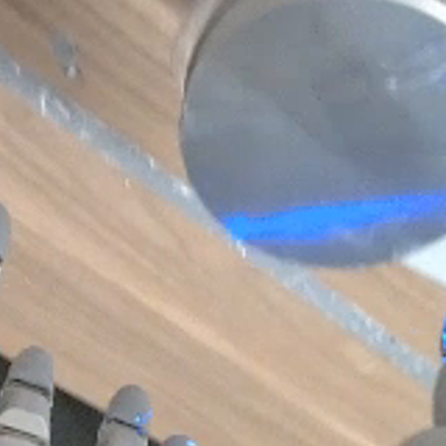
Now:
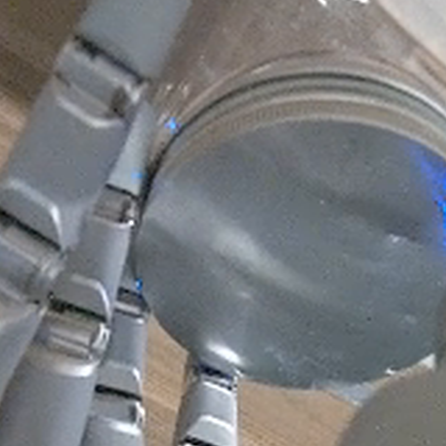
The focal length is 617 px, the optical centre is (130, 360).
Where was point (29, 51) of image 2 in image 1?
out of view
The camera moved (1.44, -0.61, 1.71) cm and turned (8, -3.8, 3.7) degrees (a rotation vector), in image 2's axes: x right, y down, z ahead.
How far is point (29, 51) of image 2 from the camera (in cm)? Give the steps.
Match in image 1: out of view, so can't triangulate
Depth ≈ 21.6 cm
